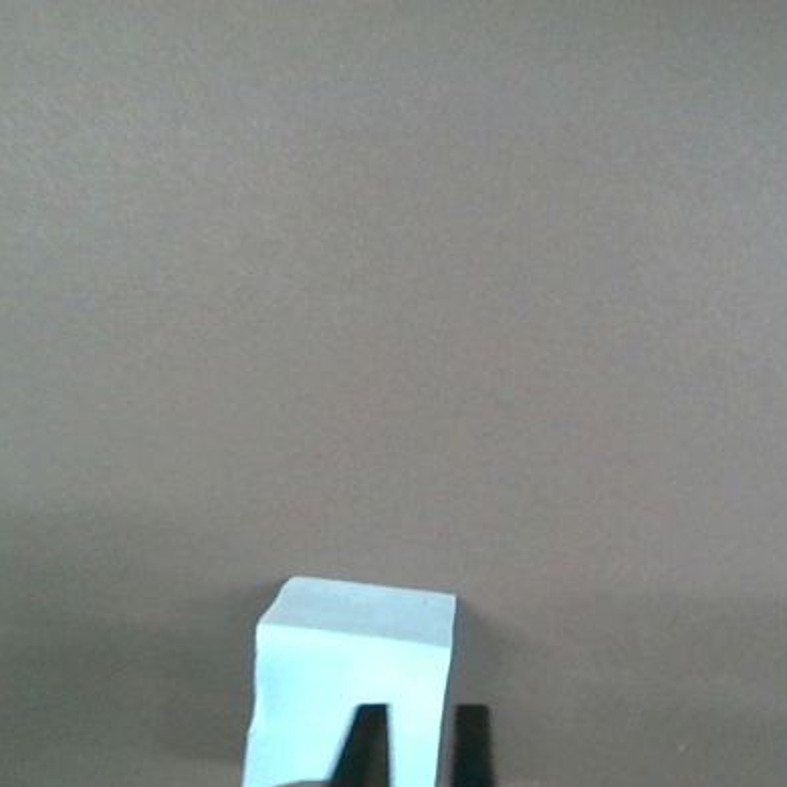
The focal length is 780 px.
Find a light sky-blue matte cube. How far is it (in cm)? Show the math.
Position in the image: (340, 644)
Endpoints: (254, 687), (442, 710)
Span in pixels = √((442 − 254)² + (710 − 687)²) = 189 px
Actual span ≈ 5.6 cm
Depth = focal length × actual span ÷ span in pixels = 780 × 5.6 ÷ 189 = 23.1 cm
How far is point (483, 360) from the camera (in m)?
0.28
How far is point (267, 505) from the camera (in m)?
0.29
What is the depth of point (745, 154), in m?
0.28
